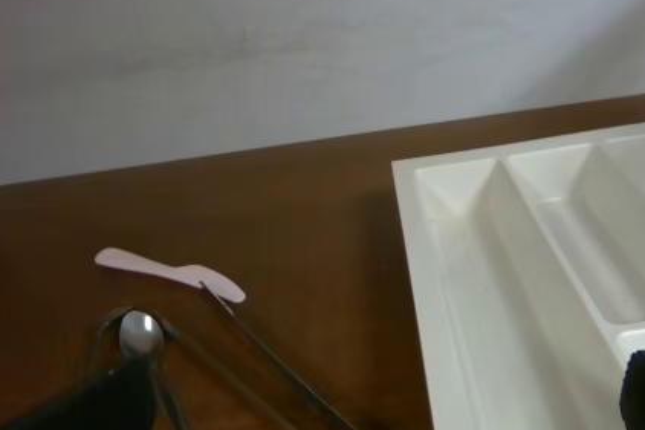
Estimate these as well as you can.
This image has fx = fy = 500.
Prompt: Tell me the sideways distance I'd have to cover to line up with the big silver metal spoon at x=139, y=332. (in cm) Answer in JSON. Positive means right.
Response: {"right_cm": -17.5}

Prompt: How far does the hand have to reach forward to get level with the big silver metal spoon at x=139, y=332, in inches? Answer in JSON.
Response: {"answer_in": 7.8}

